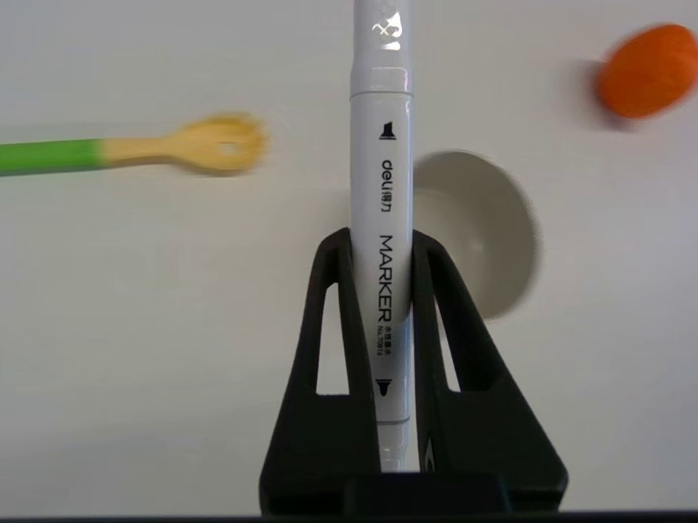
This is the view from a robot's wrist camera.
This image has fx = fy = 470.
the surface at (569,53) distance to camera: 0.452 m
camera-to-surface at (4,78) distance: 0.279 m
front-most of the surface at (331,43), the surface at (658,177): the surface at (331,43)
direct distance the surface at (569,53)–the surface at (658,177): 0.148 m
